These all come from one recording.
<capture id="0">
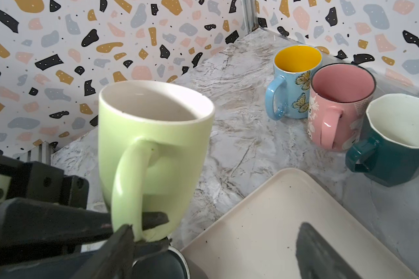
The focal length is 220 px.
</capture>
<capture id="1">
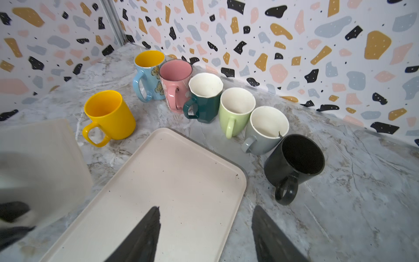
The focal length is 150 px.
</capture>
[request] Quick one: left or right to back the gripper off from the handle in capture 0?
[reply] left
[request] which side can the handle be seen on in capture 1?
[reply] left
